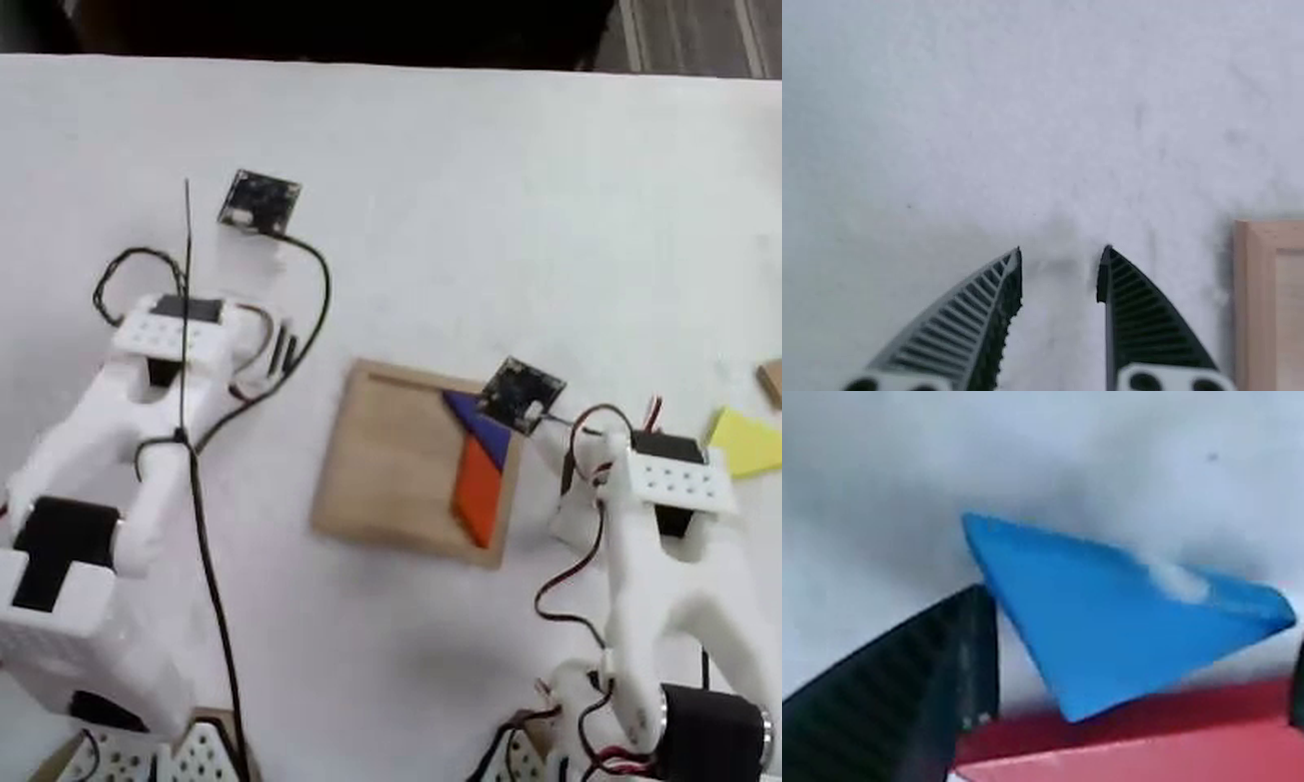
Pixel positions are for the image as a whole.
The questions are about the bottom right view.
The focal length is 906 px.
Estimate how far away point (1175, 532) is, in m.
0.126
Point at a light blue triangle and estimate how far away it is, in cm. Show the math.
Location: (1111, 609)
Opposite edges: (1096, 715), (1133, 554)
Size in the image = √((1133 - 1096)² + (715 - 554)²) = 165 px
Physical size ≈ 2.3 cm
Depth = focal length × physical size / size in the image = 906 × 2.3 / 165 = 12.6 cm
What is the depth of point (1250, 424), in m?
0.121
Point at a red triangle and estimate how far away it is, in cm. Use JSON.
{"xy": [1262, 781], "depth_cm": 13.3}
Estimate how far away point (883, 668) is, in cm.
10.4
